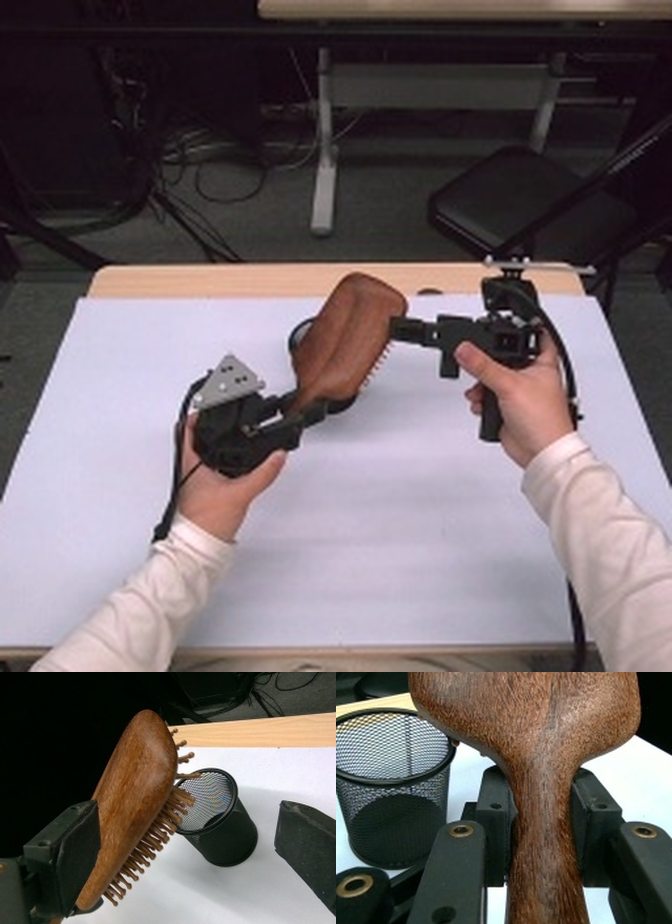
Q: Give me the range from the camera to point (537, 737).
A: approximately 9.4 cm
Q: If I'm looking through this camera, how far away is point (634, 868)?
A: approximately 6.4 cm
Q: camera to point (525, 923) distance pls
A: approximately 7.8 cm
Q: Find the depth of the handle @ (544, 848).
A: approximately 8.4 cm
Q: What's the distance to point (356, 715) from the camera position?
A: approximately 21.4 cm
